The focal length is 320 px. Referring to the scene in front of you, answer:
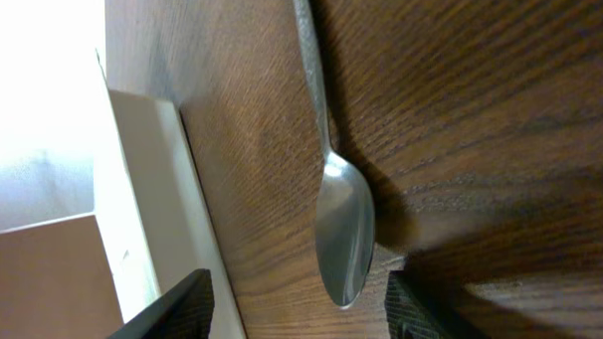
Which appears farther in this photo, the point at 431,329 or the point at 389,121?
the point at 389,121

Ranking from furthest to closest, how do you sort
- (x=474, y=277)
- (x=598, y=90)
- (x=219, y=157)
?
1. (x=219, y=157)
2. (x=474, y=277)
3. (x=598, y=90)

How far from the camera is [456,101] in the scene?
74 millimetres

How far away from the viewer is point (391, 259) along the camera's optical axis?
0.098m

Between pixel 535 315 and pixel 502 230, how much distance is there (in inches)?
0.73

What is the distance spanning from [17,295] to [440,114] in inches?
46.65

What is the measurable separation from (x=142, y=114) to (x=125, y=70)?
0.668ft

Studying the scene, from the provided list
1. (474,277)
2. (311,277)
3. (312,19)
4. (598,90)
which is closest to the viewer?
(598,90)

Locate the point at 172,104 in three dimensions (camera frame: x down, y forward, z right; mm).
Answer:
(-46, 229, -92)

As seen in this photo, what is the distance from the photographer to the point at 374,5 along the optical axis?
0.086 metres

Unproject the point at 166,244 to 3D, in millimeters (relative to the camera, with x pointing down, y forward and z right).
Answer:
(43, 185, -78)

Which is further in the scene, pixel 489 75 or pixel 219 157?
pixel 219 157

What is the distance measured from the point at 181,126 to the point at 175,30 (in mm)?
65

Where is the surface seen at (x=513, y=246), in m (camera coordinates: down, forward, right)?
(0.016, 0.069, 0.046)

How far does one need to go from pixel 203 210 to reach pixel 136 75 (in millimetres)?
196

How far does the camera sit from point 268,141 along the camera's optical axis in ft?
0.467

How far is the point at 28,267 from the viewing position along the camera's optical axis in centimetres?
89.8

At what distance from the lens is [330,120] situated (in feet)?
0.354

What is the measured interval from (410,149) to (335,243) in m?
0.038

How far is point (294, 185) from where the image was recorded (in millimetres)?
133

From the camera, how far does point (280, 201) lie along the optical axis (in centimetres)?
14.3

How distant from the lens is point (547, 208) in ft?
0.207

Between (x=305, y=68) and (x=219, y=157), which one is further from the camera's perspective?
(x=219, y=157)
